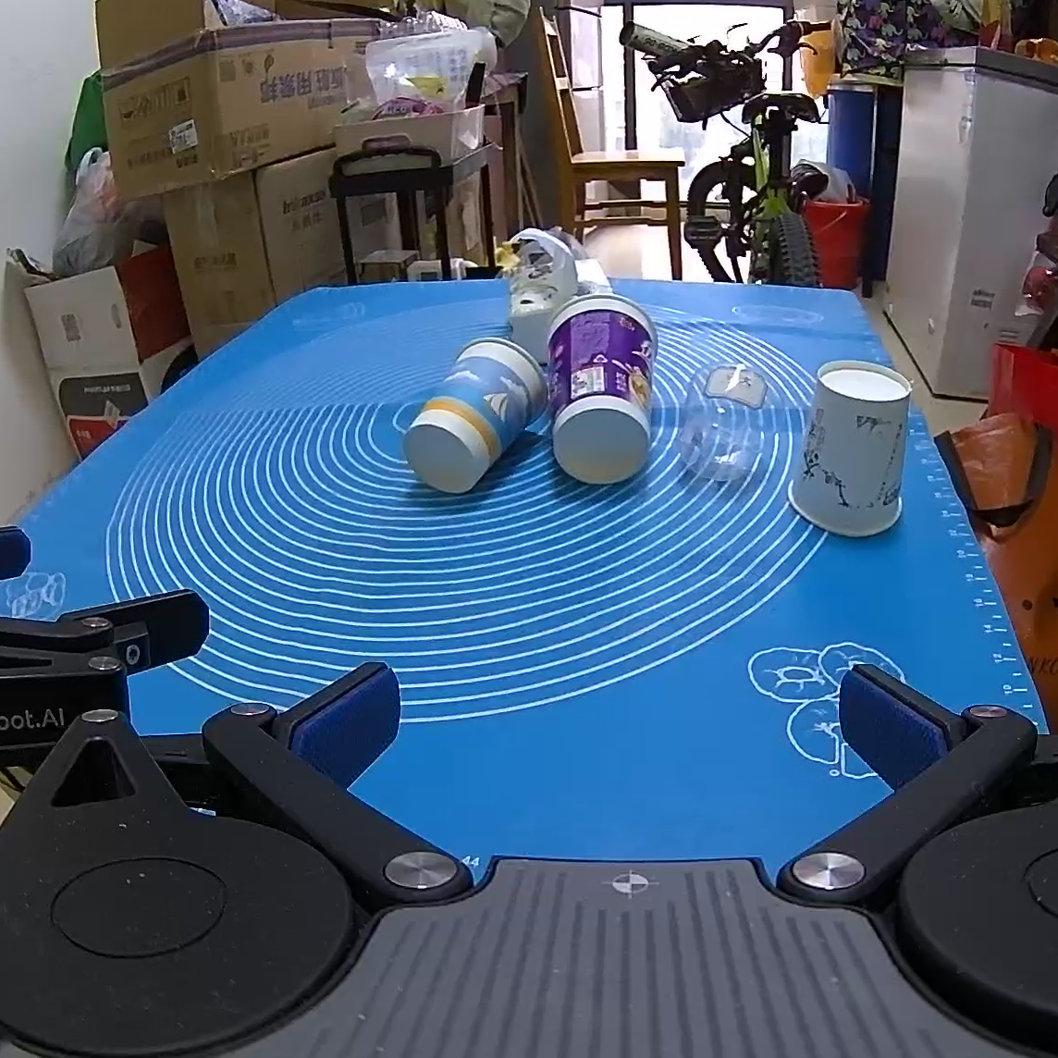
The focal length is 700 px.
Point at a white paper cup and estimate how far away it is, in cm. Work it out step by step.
Pixel: (850, 464)
Opposite edges: (835, 533), (878, 364)
Apparent size = √((878 - 835)² + (533 - 364)²) = 174 px
Real size ≈ 9.8 cm
Distance = focal length · real size / apparent size = 700 · 9.8 / 174 = 39.4 cm
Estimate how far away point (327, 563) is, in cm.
36.7
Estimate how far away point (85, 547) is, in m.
0.380
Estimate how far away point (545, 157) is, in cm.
201.7
